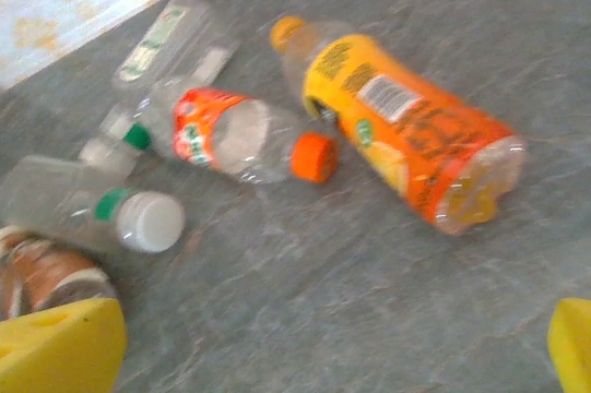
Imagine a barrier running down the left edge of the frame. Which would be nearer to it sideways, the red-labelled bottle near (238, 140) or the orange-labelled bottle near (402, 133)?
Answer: the red-labelled bottle
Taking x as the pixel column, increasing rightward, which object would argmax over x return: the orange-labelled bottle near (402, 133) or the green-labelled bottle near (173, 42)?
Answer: the orange-labelled bottle
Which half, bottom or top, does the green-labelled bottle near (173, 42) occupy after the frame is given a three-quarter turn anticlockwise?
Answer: top
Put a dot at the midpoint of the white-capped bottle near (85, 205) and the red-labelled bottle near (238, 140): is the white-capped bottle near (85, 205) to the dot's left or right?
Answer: left
